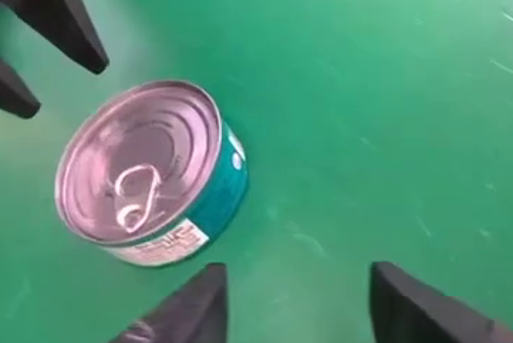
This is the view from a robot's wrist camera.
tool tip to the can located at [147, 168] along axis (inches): 4
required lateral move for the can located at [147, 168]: left
